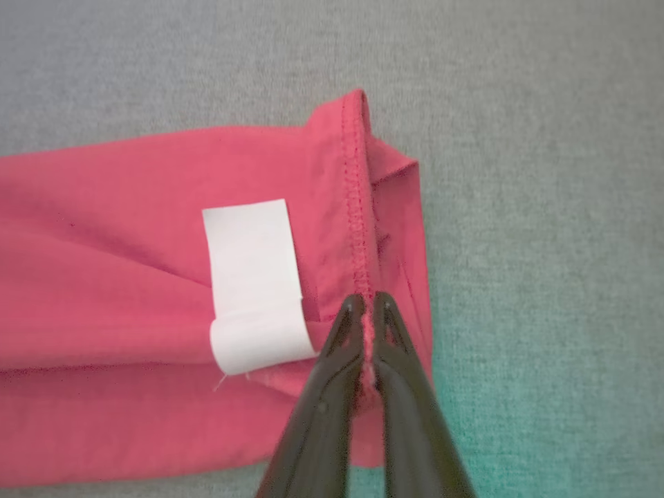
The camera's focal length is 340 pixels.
the depth at pixel (570, 247), in millimeters?
=> Roughly 120 millimetres from the viewpoint.
depth from camera for pixel (493, 267)
In millimeters, please.
=> Roughly 121 millimetres from the viewpoint.
How far away from the viewer does pixel (658, 126) sit, in millimeters?
=> Its depth is about 135 millimetres.
Which of the two, pixel (288, 226) or pixel (623, 22), is further from the camera?
=> Pixel (623, 22) lies farther out.
Can you tell me which is farther away, pixel (458, 94) or pixel (463, 243)?
=> It would be pixel (458, 94).
Pixel (458, 94) to pixel (288, 226), how far, in millimeters?
=> 95 millimetres or so.
